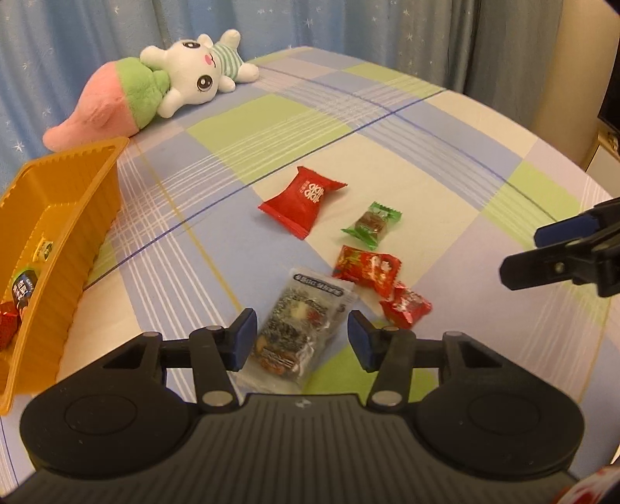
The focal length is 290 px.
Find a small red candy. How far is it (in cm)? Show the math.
Location: (295, 205)
Endpoints: (281, 223), (319, 174)
Span in the image = sqrt((319 - 281)**2 + (223 - 174)**2) = 62 px
Actual span ~ 5.2 cm
Depth = focal length * actual span / span in the image = 290 * 5.2 / 62 = 24.3 cm
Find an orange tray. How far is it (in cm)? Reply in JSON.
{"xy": [63, 198], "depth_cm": 27.4}
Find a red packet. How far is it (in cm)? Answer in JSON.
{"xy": [407, 307], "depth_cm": 16.5}
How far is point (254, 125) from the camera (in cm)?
34.3
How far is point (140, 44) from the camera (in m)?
0.40
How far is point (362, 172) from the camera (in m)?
0.27
